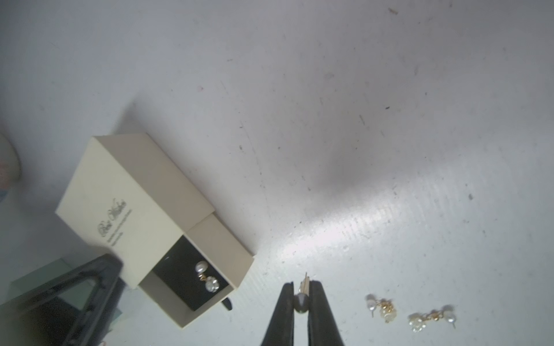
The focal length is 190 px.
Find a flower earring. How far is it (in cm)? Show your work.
Position in the image: (212, 284)
Endpoints: (198, 262), (215, 291)
Size in pixels = √((215 − 198)² + (291 − 262)²) = 34 px
True size ≈ 2.9 cm
Depth = focal length × true size / size in pixels = 190 × 2.9 / 34 = 16.2 cm
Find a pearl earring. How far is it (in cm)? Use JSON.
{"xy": [374, 303], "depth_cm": 14.6}
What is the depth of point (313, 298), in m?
0.078
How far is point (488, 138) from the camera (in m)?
0.104
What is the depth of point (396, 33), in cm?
10.0
